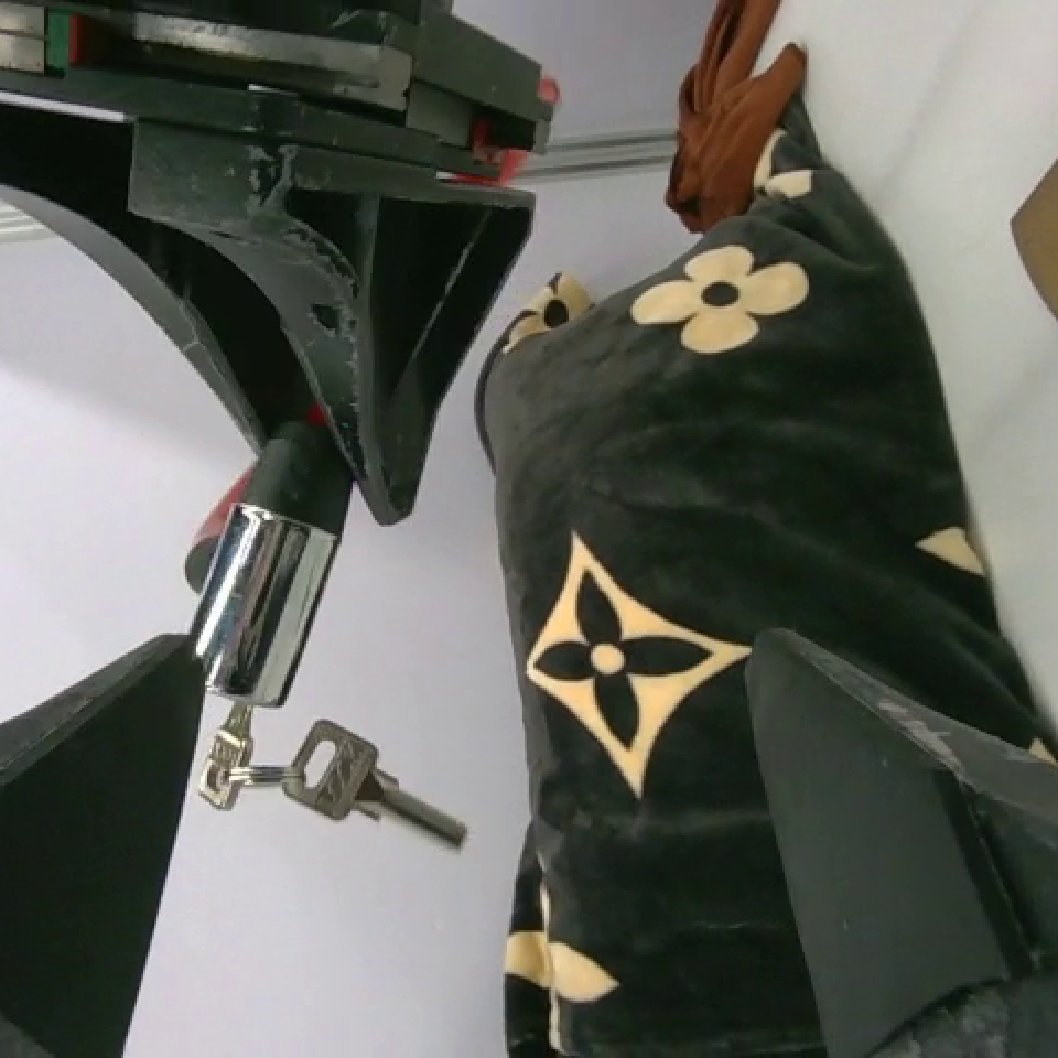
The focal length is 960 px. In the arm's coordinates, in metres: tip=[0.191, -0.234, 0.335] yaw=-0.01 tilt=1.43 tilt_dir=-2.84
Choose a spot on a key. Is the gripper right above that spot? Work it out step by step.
Key: at (353, 787)
Where the gripper would land: right of the picture
Gap right in the picture: about 0.010 m (as if seen from straight overhead; perspective puts the point's pixel left of the landing spot)
Gap up in the picture: about -0.062 m
Picture right, in the arm's axes = (cos(yaw), sin(yaw)) = (cos(-0.01), sin(-0.01)) = (1.000, -0.010)
Picture up, in the arm's axes = (-sin(yaw), cos(yaw)) = (0.010, 1.000)
Move = gap right * picture right + gap up * picture up = 0.010 * (1.000, -0.010) + (-0.062) * (0.010, 1.000) = (0.009, -0.062) m
New position = tip + move = (0.191, -0.234) + (0.009, -0.062) = (0.200, -0.296) m
Length of the move = sqrt(0.009^2 + (-0.062)^2) = 0.063 m
Lined up (within 0.02 m)? 0.063 >= 0.02, so no
